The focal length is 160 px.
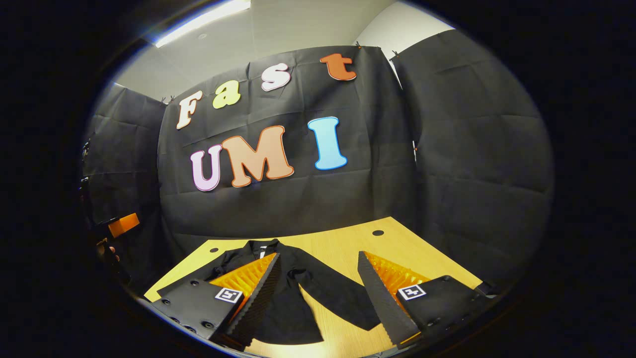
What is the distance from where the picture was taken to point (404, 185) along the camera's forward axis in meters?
0.79

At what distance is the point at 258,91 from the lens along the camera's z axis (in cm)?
76.3

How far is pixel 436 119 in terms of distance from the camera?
59.2 cm

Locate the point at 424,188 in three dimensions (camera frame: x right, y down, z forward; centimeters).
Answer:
(62.9, -4.3, 78.0)

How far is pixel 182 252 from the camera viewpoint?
0.95 metres

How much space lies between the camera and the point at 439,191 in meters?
0.68

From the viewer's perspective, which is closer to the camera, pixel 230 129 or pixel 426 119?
pixel 426 119

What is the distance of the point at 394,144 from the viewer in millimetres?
754

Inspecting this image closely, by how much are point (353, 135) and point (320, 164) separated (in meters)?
0.23

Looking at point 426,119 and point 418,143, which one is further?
point 418,143

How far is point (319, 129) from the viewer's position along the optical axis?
2.528 ft

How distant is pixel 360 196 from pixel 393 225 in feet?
0.77

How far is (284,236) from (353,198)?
1.346ft

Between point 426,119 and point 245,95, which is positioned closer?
point 426,119

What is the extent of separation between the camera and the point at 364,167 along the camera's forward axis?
30.75 inches

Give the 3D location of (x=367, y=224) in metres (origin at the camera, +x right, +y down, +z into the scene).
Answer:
(0.266, 0.166, 0.771)

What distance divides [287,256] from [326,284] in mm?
214

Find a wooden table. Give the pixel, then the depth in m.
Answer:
(343, 243), 0.640 m
